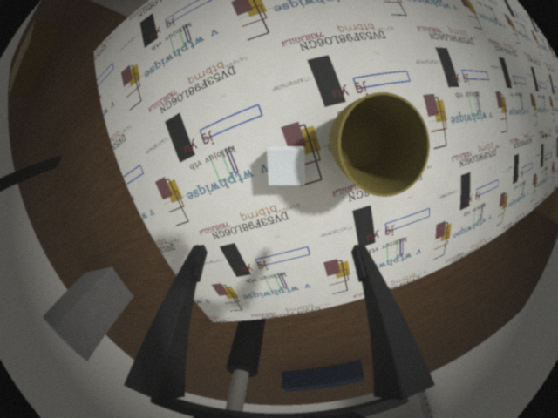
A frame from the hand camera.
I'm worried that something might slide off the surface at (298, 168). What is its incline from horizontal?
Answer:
about 0°
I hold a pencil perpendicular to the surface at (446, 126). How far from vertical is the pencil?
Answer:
about 0°
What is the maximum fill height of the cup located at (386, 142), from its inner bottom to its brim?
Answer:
about 0.076 meters
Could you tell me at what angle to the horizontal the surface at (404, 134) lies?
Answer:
about 85°
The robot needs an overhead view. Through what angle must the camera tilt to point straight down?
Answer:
about 23°
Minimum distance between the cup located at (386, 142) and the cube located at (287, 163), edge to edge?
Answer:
about 0.023 meters
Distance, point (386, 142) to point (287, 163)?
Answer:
about 0.114 meters
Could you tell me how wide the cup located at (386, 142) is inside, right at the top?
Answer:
about 0.076 meters
